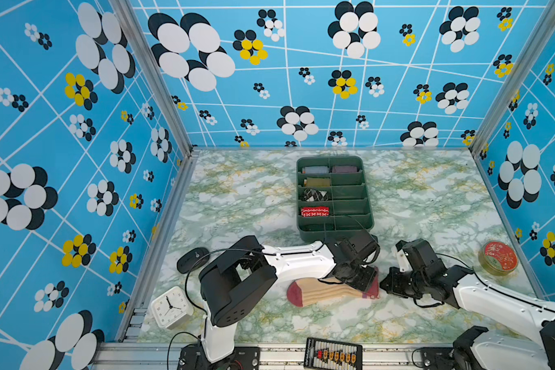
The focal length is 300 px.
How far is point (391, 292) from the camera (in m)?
0.77
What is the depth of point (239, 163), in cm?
117.8
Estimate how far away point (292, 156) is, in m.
1.21
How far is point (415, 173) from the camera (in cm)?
114.8
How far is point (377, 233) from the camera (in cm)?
98.5
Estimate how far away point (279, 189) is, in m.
1.10
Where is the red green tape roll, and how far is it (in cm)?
(500, 255), 89.5 cm
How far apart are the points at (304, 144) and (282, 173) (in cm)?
18.3
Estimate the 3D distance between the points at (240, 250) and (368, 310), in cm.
50.0
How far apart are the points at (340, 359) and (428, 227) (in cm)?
49.6
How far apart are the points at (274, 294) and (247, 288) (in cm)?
43.2
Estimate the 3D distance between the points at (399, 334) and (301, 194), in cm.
49.8
